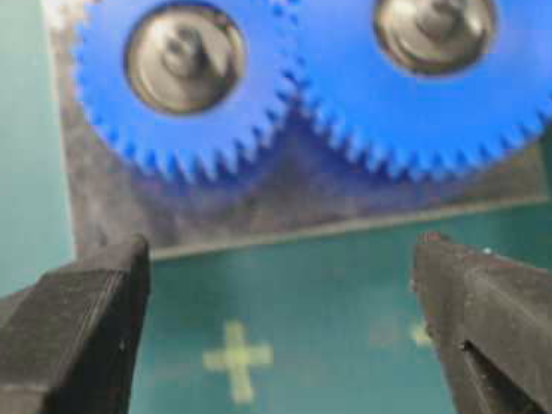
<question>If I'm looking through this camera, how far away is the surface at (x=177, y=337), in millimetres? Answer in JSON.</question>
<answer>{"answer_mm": 320}</answer>
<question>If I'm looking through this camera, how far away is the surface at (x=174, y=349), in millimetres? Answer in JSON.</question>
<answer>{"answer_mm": 320}</answer>
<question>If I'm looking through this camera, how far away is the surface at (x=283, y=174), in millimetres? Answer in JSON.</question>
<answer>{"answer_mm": 308}</answer>
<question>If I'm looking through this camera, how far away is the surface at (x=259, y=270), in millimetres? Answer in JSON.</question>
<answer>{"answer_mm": 325}</answer>
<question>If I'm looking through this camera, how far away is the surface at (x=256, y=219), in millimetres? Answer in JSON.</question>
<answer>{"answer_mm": 306}</answer>
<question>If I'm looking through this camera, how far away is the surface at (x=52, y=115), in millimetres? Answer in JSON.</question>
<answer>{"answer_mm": 331}</answer>
